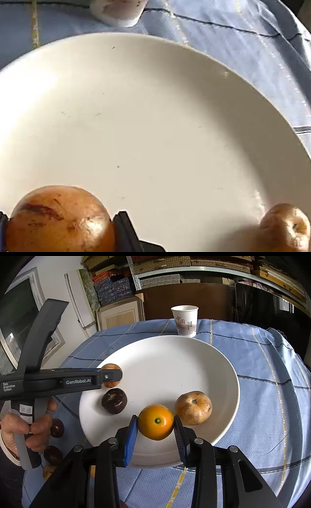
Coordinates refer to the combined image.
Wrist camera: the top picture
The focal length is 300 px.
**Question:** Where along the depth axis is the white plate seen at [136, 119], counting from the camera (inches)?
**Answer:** 8.2 inches

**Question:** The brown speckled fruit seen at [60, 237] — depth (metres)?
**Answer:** 0.096 metres

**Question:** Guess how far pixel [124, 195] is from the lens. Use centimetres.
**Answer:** 17.1 centimetres

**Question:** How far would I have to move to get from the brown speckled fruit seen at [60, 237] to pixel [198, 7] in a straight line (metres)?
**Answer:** 0.362 metres

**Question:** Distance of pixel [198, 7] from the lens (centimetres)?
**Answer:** 38.1 centimetres

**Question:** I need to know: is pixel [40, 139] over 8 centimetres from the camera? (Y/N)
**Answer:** Y

